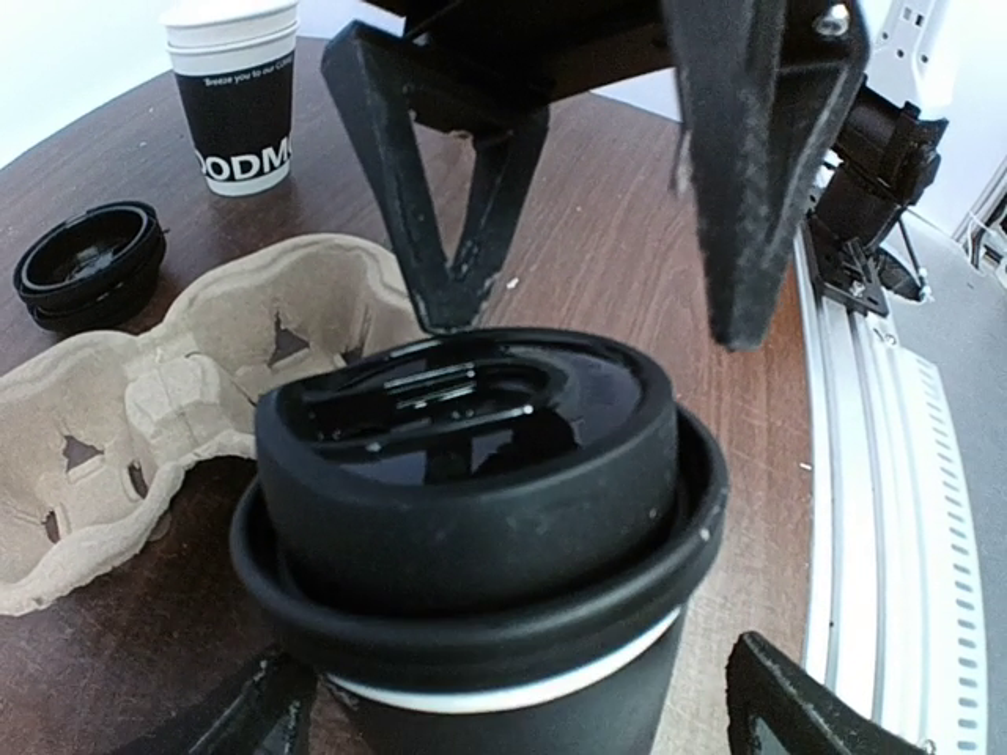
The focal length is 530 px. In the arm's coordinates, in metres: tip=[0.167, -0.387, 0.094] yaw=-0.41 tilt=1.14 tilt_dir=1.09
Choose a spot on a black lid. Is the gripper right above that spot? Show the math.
Black lid: pixel (96, 294)
Going straight down, the gripper lands at: (523, 667)
Gap right in the picture ≈ -0.204 m
Gap up in the picture ≈ 0.143 m
Picture right, in the arm's axes = (cos(yaw), sin(yaw)) = (cos(-0.41), sin(-0.41)) = (0.917, -0.399)
Picture up, in the arm's axes = (-sin(yaw), cos(yaw)) = (0.399, 0.917)
Move = gap right · picture right + gap up · picture up = -0.204 · (0.917, -0.399) + 0.143 · (0.399, 0.917) = (-0.130, 0.213) m
New position = tip + move = (0.167, -0.387) + (-0.130, 0.213) = (0.037, -0.174) m
Distance to move = √((-0.130)² + 0.213²) = 0.250 m
Lined up (within 0.02 m)? 0.250 ≥ 0.02, so no
